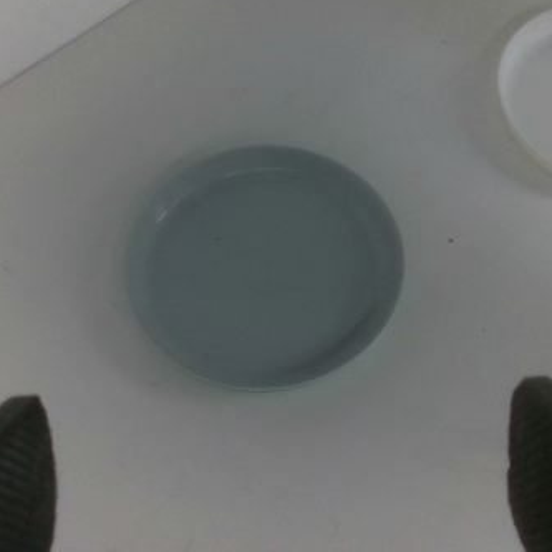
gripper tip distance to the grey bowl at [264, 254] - 16.4 inches.
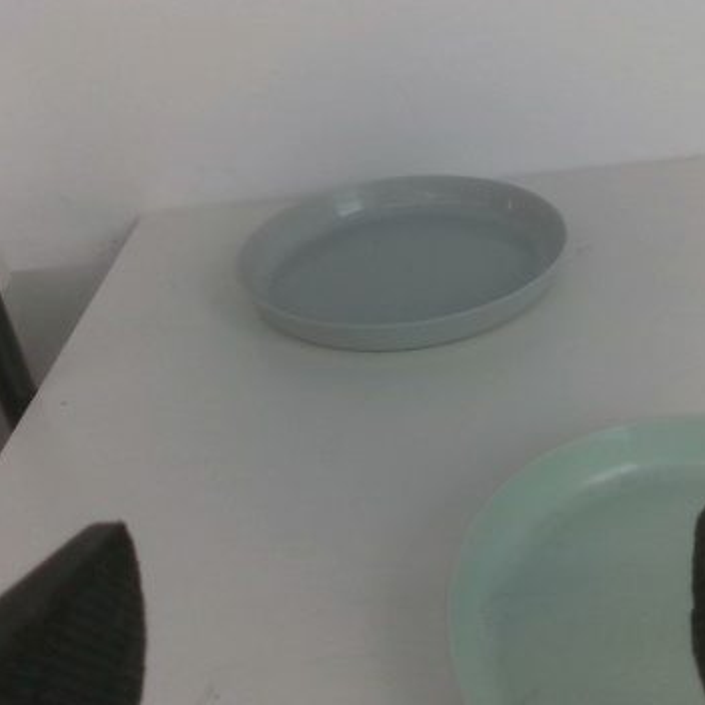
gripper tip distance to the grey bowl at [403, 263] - 17.0 inches.
